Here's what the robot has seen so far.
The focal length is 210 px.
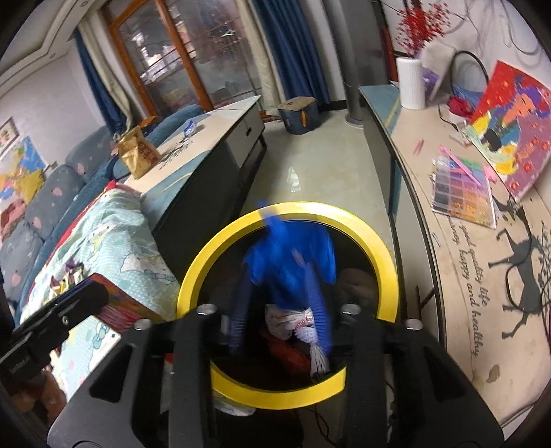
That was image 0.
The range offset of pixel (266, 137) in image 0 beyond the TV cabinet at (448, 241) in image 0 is 1490 mm.
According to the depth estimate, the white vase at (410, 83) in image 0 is 505 mm from the camera.
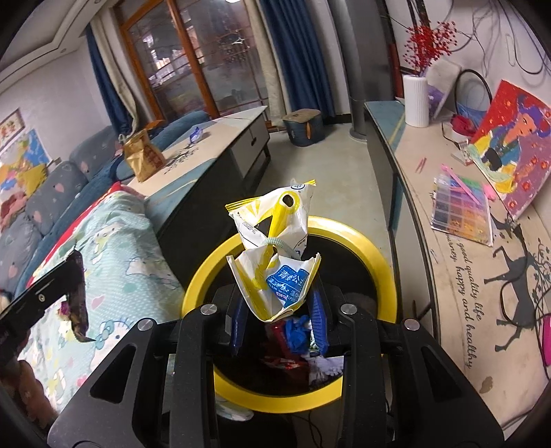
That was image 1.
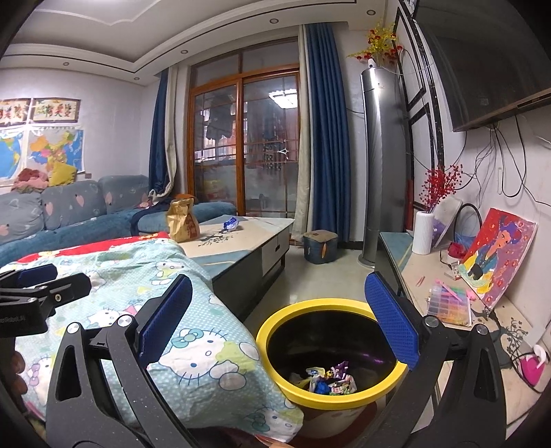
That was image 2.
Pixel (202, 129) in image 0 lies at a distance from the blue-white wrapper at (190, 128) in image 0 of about 77 mm.
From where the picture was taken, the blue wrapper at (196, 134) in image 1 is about 1127 mm away.
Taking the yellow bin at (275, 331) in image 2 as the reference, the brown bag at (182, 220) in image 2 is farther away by 773 mm.
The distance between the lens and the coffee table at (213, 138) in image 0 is 930 mm.
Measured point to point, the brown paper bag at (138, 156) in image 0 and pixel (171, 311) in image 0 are 987 mm apart.
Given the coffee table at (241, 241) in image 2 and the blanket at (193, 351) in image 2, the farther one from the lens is the coffee table.
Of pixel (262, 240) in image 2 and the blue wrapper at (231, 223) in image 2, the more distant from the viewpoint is the blue wrapper at (231, 223) in image 2.
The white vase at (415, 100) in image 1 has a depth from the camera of 536 mm.
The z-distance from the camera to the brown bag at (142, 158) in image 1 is 912 mm.
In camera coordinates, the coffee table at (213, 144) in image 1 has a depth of 1010 mm.
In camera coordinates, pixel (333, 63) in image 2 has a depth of 1709 mm.
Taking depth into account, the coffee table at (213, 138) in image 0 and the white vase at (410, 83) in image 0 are 870 mm apart.
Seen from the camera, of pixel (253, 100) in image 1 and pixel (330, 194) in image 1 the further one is pixel (253, 100) in image 1.
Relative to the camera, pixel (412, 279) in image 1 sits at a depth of 397 mm.
